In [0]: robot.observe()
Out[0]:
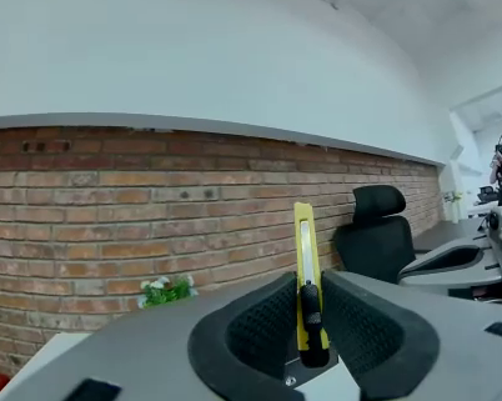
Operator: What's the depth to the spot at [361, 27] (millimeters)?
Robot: 1293 mm
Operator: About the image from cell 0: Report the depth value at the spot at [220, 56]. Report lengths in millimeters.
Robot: 673 mm
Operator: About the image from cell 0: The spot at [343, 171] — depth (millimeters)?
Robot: 1024 mm
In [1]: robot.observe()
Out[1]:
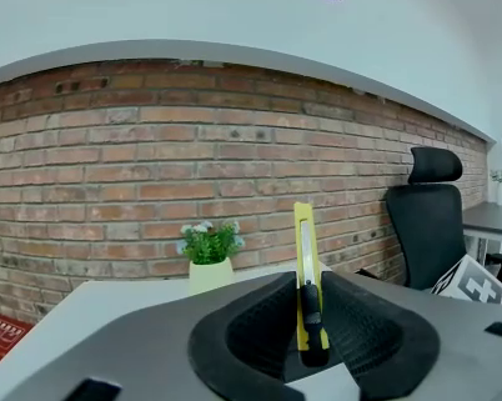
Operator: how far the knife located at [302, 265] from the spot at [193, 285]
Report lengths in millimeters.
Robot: 533 mm
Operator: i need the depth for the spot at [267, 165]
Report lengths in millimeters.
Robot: 646 mm
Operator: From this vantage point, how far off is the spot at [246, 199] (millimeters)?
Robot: 643 mm
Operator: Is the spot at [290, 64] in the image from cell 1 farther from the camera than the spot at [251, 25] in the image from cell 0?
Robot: no
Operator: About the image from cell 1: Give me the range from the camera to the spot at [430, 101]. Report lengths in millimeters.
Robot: 604 mm
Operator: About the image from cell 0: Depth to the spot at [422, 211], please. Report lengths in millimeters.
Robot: 1350 mm
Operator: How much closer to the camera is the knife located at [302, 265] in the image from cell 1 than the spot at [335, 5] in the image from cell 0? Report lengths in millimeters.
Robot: 1034 mm
